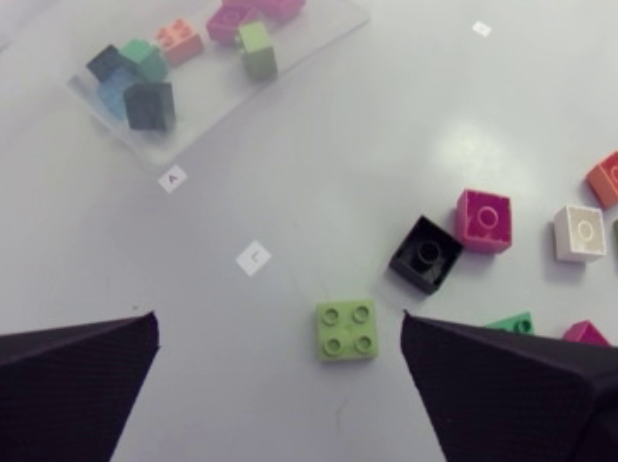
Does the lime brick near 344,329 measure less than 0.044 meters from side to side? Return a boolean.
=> True
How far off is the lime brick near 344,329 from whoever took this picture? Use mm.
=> Roughly 197 millimeters.
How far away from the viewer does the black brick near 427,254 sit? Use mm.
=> Maybe 210 millimeters.
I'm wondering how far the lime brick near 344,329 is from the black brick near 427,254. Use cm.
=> Just about 6.4 centimeters.
